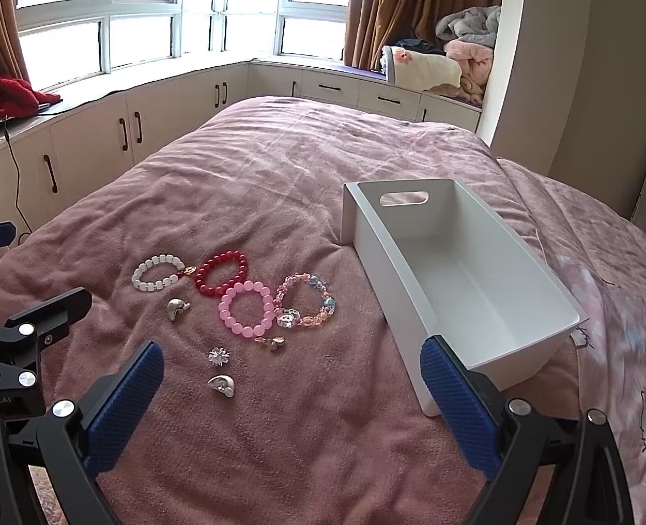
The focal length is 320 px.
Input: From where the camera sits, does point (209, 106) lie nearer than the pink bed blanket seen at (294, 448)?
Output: no
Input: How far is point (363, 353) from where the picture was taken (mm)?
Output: 324mm
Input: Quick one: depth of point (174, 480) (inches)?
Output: 7.9in
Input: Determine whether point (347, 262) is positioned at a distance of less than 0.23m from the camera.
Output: no
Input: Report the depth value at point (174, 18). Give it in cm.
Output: 155.8cm
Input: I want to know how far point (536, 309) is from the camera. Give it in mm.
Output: 297mm
